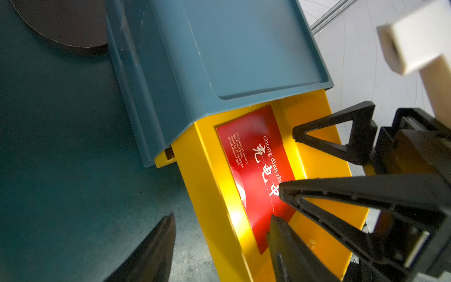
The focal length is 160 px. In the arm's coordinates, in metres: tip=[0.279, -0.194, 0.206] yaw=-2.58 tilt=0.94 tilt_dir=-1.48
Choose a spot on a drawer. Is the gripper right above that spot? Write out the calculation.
Drawer: pixel (197, 195)
Spot straight below the gripper: (214, 223)
Error right in the picture ~ -0.007 m
Error up in the picture ~ 0.017 m
Picture right, in the arm's axes = (cos(yaw), sin(yaw)) = (cos(-2.58), sin(-2.58)) = (-0.846, -0.533)
Picture up, in the arm's axes = (-sin(yaw), cos(yaw)) = (0.533, -0.846)
Move = error right * picture right + error up * picture up = -0.007 * (-0.846, -0.533) + 0.017 * (0.533, -0.846) = (0.015, -0.011) m
New position = tip + move = (0.279, -0.194) + (0.015, -0.011) = (0.294, -0.205) m
Length of the move = sqrt(0.015**2 + (-0.011)**2) = 0.019 m
Lined up (within 0.02 m)? 0.019 < 0.02, so yes
